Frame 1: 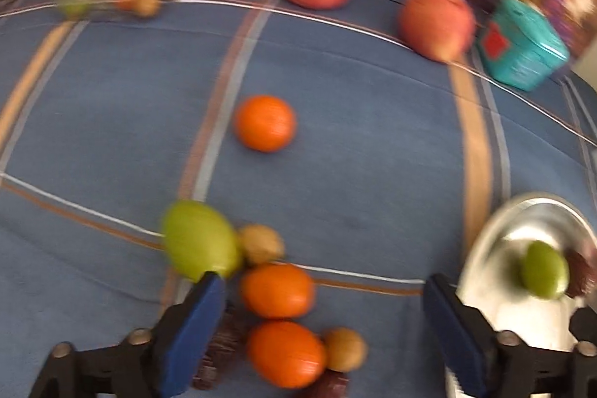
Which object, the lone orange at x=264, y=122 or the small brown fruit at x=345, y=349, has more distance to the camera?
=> lone orange
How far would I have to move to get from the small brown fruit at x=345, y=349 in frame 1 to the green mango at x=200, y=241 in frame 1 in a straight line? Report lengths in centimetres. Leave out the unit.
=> 9.4
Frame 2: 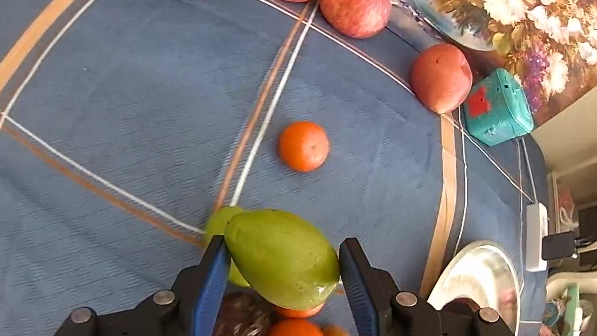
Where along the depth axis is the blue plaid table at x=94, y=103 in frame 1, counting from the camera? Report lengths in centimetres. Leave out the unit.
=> 18.0
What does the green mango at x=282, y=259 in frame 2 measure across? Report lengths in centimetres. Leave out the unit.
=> 3.4
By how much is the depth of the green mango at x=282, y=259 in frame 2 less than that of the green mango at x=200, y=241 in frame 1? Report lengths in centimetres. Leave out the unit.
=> 4.1
